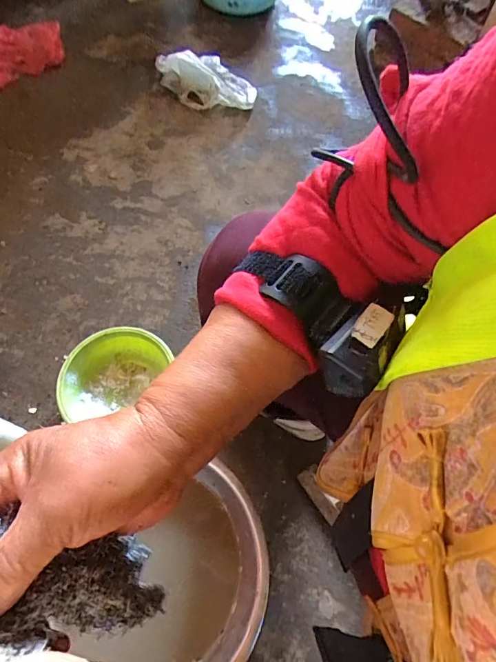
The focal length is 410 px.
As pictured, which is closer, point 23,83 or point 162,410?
point 162,410

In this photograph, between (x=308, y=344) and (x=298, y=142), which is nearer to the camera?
(x=308, y=344)

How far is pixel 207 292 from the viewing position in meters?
0.371

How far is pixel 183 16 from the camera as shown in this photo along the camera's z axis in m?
1.235

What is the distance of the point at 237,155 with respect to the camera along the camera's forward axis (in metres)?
0.996

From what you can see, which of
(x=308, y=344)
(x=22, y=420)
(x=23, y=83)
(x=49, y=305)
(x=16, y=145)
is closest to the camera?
(x=308, y=344)

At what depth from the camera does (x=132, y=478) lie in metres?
0.198

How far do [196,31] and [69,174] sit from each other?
2.131ft

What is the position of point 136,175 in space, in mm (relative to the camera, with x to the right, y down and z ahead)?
(-264, -367, 961)

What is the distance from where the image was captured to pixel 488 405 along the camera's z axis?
0.156 m

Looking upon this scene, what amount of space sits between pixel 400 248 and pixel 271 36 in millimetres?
1300

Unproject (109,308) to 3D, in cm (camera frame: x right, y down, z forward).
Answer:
(-27.6, -4.5, 81.4)

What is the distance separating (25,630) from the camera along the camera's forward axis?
0.182 metres

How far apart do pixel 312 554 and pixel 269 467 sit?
0.470 ft

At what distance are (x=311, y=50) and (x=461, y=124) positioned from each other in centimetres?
128.2

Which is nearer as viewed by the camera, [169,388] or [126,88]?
[169,388]

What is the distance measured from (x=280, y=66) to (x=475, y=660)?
134.5cm

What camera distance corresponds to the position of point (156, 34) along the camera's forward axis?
1.183 metres

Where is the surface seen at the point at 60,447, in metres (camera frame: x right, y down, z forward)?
(-0.092, 0.057, 0.201)

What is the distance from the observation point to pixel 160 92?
1.089m

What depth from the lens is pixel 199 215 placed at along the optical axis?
36.32 inches

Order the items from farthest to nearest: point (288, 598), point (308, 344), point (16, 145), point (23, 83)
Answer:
1. point (23, 83)
2. point (16, 145)
3. point (288, 598)
4. point (308, 344)

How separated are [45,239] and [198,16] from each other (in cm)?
86.1
